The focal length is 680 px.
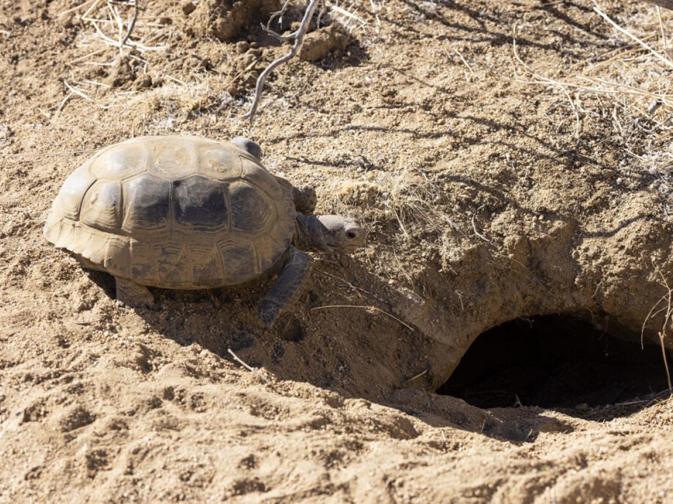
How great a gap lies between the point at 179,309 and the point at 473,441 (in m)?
2.14

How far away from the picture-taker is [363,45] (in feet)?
22.8

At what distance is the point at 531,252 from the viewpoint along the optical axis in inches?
223

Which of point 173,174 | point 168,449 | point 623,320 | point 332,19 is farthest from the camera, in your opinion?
point 332,19

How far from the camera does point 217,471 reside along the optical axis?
3.41m

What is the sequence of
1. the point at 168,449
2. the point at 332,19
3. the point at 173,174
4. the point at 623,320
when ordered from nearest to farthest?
the point at 168,449 < the point at 173,174 < the point at 623,320 < the point at 332,19

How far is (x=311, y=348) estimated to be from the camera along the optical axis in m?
4.77

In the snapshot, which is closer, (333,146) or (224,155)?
(224,155)

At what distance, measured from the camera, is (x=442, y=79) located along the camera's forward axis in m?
6.57

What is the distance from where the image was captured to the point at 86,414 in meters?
3.75

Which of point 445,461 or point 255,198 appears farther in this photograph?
point 255,198

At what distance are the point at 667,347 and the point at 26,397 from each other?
4963mm

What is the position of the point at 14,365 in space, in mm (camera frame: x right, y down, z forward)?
(-1939, 683, 4121)

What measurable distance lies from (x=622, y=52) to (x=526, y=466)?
4.84 m

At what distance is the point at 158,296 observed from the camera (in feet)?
15.5

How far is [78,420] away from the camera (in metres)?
3.72

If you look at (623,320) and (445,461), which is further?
(623,320)

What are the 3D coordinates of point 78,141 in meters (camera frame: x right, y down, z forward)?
(-2.34, -1.00, 6.19)

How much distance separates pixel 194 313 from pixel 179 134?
2.11m

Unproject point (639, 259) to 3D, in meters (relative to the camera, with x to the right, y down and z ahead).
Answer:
(2.51, 0.06, 5.54)

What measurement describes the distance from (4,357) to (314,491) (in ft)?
7.08

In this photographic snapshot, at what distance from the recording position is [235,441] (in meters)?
3.61

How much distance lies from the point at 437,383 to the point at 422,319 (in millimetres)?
522
